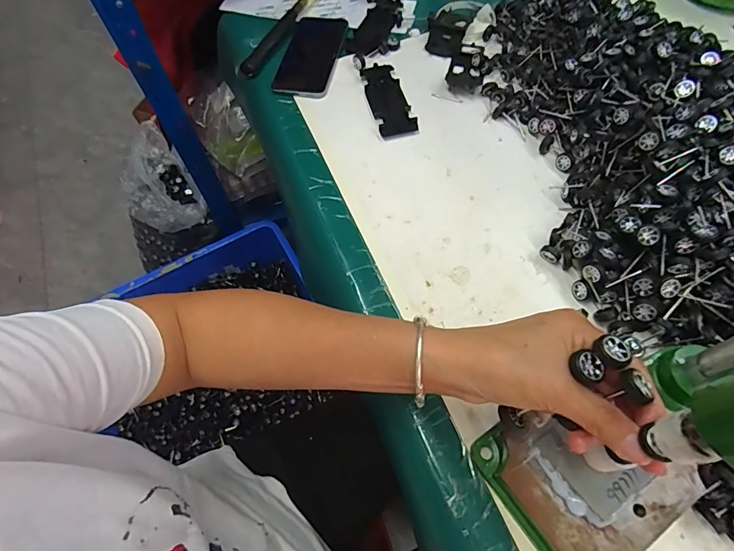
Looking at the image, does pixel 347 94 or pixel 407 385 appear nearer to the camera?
pixel 407 385

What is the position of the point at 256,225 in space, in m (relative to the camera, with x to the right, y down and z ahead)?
(-0.267, -0.121, 1.010)

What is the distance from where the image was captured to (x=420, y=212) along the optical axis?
469 millimetres

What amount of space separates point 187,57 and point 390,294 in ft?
2.292

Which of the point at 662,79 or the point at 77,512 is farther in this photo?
the point at 662,79

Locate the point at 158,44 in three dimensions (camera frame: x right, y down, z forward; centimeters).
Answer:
(-40.9, -45.1, 81.0)

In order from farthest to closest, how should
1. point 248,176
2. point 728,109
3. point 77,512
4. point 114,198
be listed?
1. point 114,198
2. point 248,176
3. point 728,109
4. point 77,512

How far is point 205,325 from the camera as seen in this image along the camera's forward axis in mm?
311

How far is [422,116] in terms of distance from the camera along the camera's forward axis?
52.8 centimetres

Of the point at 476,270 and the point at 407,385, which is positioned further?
the point at 476,270

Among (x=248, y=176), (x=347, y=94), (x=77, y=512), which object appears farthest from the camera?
(x=248, y=176)

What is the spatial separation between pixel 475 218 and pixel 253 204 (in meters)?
0.765

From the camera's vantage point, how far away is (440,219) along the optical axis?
0.463 metres

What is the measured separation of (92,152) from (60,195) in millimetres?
215

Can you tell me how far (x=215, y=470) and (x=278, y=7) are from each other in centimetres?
66.2

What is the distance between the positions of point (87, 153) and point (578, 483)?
72.30 inches

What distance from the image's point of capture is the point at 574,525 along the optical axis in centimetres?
30.4

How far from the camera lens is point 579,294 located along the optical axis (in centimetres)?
41.2

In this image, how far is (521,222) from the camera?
1.499ft

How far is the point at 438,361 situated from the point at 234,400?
0.768 metres

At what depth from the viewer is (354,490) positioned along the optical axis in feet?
1.834

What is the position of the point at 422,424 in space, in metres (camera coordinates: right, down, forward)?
(0.046, 0.126, 0.365)

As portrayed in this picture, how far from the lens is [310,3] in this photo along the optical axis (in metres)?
0.643
